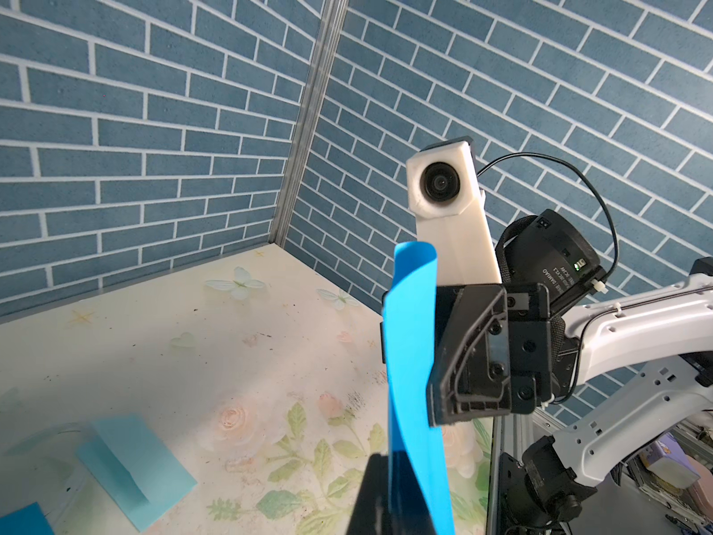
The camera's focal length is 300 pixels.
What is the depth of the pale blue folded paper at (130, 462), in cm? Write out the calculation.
Actual size ≈ 13.7 cm
Edges: (95, 421), (169, 509)
Size in pixels = √((169 - 95)² + (509 - 421)²) = 115 px
Distance = focal length × actual size / size in pixels = 300 × 13.7 / 115 = 35.7 cm
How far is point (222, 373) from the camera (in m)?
0.470
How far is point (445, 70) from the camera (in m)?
0.602
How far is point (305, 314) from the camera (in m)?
0.659
